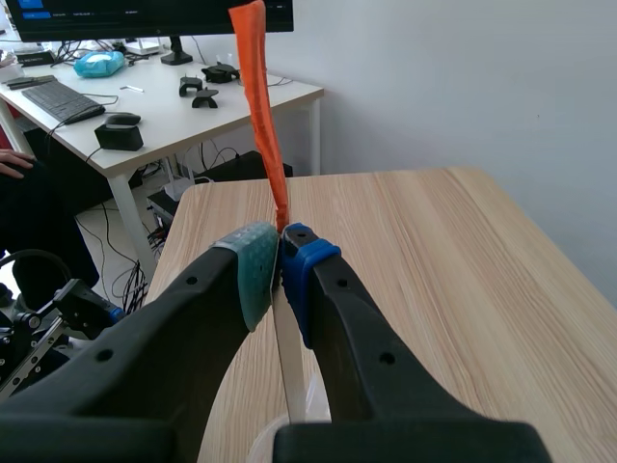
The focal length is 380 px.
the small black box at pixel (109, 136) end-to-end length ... 0.100 m
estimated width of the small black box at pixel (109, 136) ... 0.052 m
